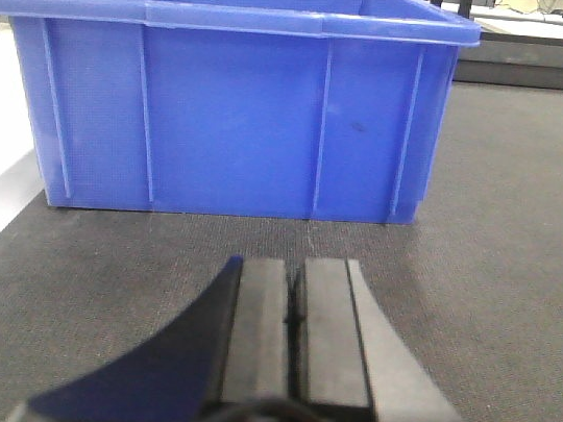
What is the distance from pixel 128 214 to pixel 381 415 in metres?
0.385

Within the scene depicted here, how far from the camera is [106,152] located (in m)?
0.403

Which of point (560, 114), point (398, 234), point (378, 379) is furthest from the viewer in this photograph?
point (560, 114)

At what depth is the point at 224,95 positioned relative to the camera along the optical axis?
15.06 inches

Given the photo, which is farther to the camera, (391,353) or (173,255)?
(173,255)

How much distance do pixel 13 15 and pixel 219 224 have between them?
20.9 cm

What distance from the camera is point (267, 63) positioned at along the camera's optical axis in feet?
1.216

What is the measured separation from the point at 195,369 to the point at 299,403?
0.053 feet

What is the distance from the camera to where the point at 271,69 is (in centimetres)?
37.3

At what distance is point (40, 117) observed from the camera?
38.8cm

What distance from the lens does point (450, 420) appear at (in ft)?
0.238

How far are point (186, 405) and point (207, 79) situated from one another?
335mm

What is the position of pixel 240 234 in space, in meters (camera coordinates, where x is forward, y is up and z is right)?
(0.413, -0.019, -0.033)

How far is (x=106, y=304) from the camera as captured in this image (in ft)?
1.070

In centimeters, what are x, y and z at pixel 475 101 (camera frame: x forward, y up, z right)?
(87.1, 18.6, 33.0)

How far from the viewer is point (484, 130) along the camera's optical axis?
2.373 ft

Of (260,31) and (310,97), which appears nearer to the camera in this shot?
(260,31)

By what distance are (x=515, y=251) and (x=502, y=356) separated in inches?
5.49

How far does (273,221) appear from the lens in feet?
1.428

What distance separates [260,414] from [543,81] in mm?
1084

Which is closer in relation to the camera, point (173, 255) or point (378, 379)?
point (378, 379)

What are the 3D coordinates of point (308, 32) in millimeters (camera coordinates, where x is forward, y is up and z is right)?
(353, 124, 18)

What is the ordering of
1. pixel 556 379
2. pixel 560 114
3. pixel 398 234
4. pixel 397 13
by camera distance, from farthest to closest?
pixel 560 114, pixel 397 13, pixel 398 234, pixel 556 379
